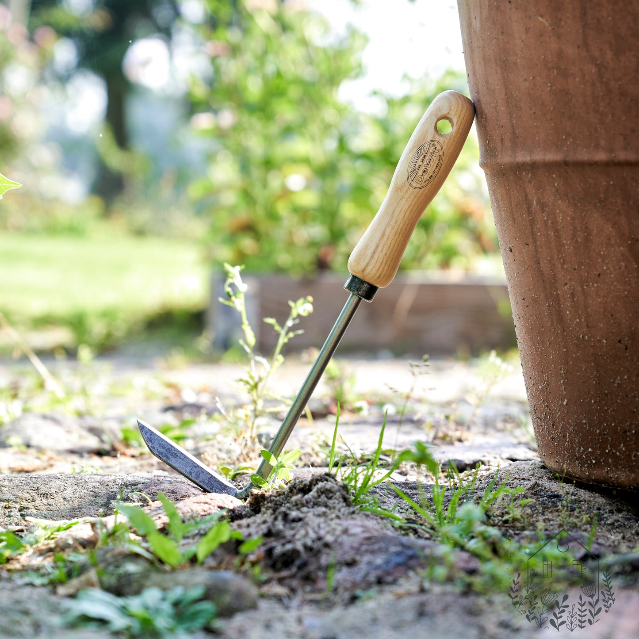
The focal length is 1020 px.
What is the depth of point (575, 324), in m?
0.649
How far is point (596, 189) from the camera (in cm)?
61.9
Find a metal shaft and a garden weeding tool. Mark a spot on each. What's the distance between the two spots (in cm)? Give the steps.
Metal shaft: at (307, 388), depth ≈ 67.0 cm
Garden weeding tool: at (361, 266), depth ≈ 66.2 cm
Gap in the image plane ≈ 8.7 cm
Depth gap = 67.0 − 66.2 = 0.8 cm
Distance = √(gap in the image plane² + depth gap²) = √(8.7² + 0.8²) = 8.7 cm
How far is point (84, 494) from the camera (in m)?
0.686
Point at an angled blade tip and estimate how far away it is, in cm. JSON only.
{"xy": [183, 461], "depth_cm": 68.3}
